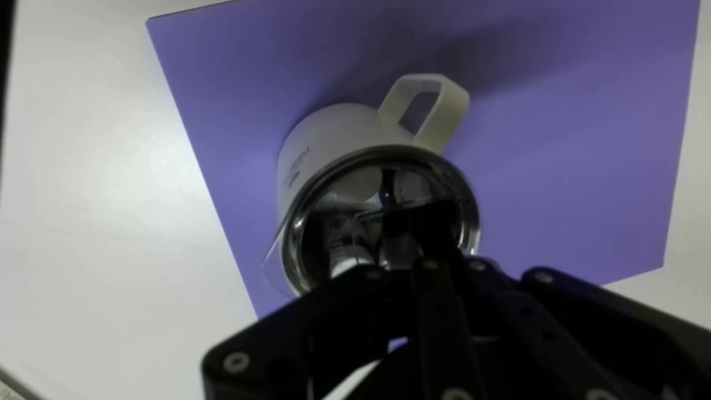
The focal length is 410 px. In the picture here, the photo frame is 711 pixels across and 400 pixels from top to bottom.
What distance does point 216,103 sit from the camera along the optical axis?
0.23 metres

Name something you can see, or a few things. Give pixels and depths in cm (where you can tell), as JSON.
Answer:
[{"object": "mug", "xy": [333, 133], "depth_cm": 18.6}, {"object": "clear lid", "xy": [370, 188]}]

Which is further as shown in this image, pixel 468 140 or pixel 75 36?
pixel 468 140

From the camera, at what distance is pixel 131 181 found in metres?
0.23

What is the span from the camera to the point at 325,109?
0.23 meters

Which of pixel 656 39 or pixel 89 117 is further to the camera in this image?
pixel 656 39

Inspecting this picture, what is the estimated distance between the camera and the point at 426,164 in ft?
0.53

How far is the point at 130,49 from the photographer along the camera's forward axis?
8.21 inches

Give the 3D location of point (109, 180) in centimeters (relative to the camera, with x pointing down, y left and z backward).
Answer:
(-1.2, 14.1, -23.2)

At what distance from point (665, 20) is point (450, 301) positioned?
0.27 m

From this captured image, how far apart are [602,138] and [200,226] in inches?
10.87

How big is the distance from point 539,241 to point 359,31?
0.20 meters

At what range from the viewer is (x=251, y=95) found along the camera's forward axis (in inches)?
8.97

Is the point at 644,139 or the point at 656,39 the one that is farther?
the point at 644,139

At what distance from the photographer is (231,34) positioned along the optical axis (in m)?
0.21

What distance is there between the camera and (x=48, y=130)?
216 mm

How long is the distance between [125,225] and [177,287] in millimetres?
52

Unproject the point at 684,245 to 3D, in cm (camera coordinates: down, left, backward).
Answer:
(3.6, -27.2, -34.1)
